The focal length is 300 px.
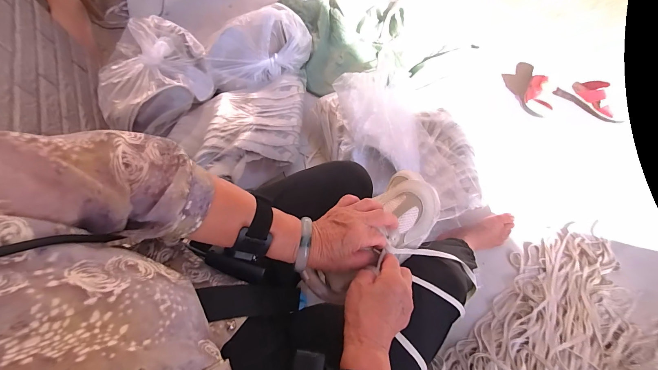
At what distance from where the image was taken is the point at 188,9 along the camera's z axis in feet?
4.545

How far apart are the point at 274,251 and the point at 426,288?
20.6 cm

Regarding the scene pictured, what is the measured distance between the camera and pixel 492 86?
103.1cm

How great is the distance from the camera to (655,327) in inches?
26.77

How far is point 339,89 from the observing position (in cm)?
78.9

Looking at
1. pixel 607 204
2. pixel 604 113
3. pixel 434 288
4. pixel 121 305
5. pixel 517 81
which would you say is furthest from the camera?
pixel 517 81

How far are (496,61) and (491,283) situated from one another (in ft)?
2.593

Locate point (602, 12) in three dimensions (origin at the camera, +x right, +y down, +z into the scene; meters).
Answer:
(1.073, -0.678, 1.168)

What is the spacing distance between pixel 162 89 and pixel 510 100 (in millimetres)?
1079

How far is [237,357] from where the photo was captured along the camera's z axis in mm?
262

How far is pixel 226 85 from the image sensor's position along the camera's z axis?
96.5cm

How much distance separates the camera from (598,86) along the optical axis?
3.076ft

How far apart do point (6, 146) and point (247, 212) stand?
18.1 cm

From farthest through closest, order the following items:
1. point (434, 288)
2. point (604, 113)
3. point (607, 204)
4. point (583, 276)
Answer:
1. point (604, 113)
2. point (607, 204)
3. point (583, 276)
4. point (434, 288)

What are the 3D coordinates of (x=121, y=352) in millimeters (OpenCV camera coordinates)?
(-114, 92, 163)

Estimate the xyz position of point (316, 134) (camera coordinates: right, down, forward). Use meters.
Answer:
(-0.042, -0.173, 1.013)

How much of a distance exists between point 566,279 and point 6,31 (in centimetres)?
159.8

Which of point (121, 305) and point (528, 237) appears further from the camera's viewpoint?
point (528, 237)

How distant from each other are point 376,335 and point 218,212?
0.197 meters

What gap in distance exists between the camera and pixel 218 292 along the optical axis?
0.945 feet

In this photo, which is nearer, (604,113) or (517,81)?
(604,113)

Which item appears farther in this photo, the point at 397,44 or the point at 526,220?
the point at 397,44

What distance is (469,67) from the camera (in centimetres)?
104.9
